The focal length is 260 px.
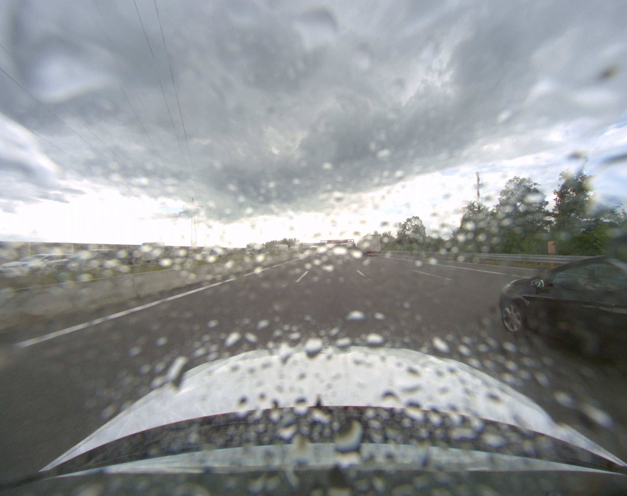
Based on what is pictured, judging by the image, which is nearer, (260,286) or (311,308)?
(311,308)

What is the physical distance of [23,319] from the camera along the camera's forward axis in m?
5.80

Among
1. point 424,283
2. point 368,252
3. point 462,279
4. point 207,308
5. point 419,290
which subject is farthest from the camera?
point 368,252

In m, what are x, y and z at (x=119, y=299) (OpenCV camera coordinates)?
(-5.88, 1.54, 8.26)

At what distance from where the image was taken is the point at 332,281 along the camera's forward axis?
1218cm

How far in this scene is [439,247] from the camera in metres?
47.6

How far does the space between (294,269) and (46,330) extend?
1477 cm

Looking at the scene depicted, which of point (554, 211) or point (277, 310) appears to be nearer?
point (277, 310)

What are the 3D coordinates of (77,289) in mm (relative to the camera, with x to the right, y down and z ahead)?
(-6108, 1068, 7116)

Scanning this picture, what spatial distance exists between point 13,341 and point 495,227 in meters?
37.9

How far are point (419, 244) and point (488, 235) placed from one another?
47653mm

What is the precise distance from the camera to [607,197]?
27634 mm

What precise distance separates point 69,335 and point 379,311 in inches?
249

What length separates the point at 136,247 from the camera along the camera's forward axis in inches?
1912

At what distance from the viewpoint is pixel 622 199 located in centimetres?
2624

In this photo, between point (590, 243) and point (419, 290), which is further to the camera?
point (590, 243)

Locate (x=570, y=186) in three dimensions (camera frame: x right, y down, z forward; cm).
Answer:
(3074, -723, 2977)

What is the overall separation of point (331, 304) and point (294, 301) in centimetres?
112

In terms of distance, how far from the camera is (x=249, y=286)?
37.7 feet

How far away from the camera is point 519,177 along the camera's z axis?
4184 centimetres

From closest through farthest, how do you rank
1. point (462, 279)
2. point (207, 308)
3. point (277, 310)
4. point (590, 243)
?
point (277, 310) < point (207, 308) < point (462, 279) < point (590, 243)

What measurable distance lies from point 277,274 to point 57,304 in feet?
34.8

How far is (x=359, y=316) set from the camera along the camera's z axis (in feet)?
18.9
